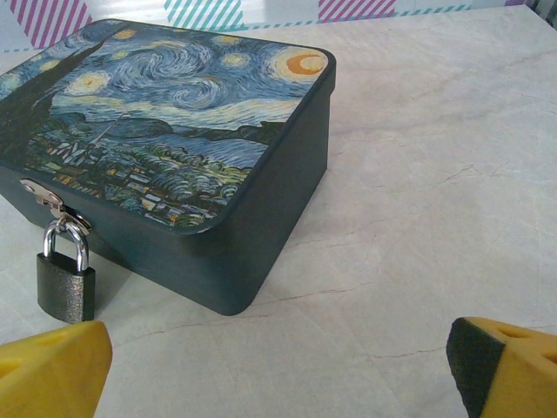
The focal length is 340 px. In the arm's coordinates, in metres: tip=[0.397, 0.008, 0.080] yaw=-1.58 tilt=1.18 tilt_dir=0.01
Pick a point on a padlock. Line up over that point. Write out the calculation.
Padlock: pixel (67, 283)
Spot straight below the gripper: (290, 399)
Error right in the image ~ -0.102 m
Error up in the image ~ 0.045 m
Image right, in the arm's axes = (cos(yaw), sin(yaw)) = (cos(-1.58), sin(-1.58)) = (-0.009, -1.000)
Image up, in the arm's axes = (-sin(yaw), cos(yaw)) = (1.000, -0.009)
Move = error right * image right + error up * image up = -0.102 * (-0.009, -1.000) + 0.045 * (1.000, -0.009) = (0.046, 0.102) m
New position = tip + move = (0.397, 0.008) + (0.046, 0.102) = (0.443, 0.110) m
Distance to move = sqrt(0.046**2 + 0.102**2) = 0.112 m
Already lined up (within 0.02 m)? 0.112 >= 0.02, so no
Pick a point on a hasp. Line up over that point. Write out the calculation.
Hasp: pixel (48, 203)
Spot straight below the gripper: (290, 399)
Error right in the image ~ -0.102 m
Error up in the image ~ 0.066 m
Image right, in the arm's axes = (cos(yaw), sin(yaw)) = (cos(-1.58), sin(-1.58)) = (-0.009, -1.000)
Image up, in the arm's axes = (-sin(yaw), cos(yaw)) = (1.000, -0.009)
Move = error right * image right + error up * image up = -0.102 * (-0.009, -1.000) + 0.066 * (1.000, -0.009) = (0.067, 0.101) m
New position = tip + move = (0.397, 0.008) + (0.067, 0.101) = (0.464, 0.109) m
Distance to move = sqrt(0.067**2 + 0.101**2) = 0.121 m
Already lined up (within 0.02 m)? 0.121 >= 0.02, so no
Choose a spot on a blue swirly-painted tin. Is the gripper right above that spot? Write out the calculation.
Blue swirly-painted tin: pixel (175, 147)
Spot straight below the gripper: (290, 399)
Error right in the image ~ -0.041 m
Error up in the image ~ 0.074 m
Image right, in the arm's axes = (cos(yaw), sin(yaw)) = (cos(-1.58), sin(-1.58)) = (-0.009, -1.000)
Image up, in the arm's axes = (-sin(yaw), cos(yaw)) = (1.000, -0.009)
Move = error right * image right + error up * image up = -0.041 * (-0.009, -1.000) + 0.074 * (1.000, -0.009) = (0.074, 0.040) m
New position = tip + move = (0.397, 0.008) + (0.074, 0.040) = (0.471, 0.048) m
Distance to move = sqrt(0.074**2 + 0.040**2) = 0.084 m
Lined up (within 0.02 m)? 0.084 >= 0.02, so no
